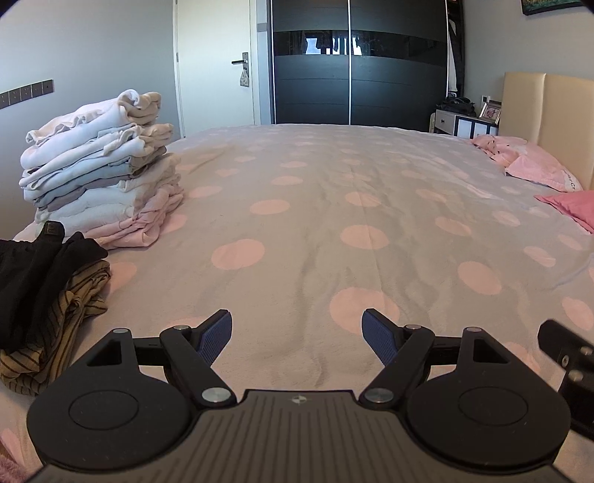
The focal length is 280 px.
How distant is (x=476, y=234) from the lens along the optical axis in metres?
0.379

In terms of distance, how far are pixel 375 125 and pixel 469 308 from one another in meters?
2.177

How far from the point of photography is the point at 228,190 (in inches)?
20.69

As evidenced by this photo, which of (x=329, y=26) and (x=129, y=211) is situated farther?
(x=329, y=26)

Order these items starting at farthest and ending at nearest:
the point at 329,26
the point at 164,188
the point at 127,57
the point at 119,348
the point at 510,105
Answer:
the point at 329,26
the point at 127,57
the point at 510,105
the point at 164,188
the point at 119,348

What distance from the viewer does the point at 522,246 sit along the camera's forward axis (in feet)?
1.137

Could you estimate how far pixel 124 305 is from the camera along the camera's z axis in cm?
25.3

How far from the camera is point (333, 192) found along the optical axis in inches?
20.23

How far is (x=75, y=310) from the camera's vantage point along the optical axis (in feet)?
0.671

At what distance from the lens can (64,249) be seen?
0.712 ft

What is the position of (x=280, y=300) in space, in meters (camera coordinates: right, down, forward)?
(-0.019, 0.052, 0.267)

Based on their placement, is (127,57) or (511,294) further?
(127,57)

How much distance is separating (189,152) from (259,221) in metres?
0.651

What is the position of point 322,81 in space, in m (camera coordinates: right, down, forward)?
(0.188, -1.346, 1.975)

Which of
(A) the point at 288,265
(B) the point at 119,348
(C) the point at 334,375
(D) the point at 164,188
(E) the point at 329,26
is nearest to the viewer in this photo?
(B) the point at 119,348

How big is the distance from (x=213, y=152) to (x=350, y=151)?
1.445ft

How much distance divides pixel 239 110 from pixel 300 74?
23.62 inches

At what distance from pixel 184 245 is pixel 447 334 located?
332 millimetres

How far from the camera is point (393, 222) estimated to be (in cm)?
40.8

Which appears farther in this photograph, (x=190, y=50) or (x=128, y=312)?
(x=190, y=50)

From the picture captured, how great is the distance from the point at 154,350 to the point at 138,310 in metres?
0.206

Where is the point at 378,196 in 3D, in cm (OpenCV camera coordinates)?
(14.8, -9.5, 49.9)

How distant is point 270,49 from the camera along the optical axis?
1.848 m
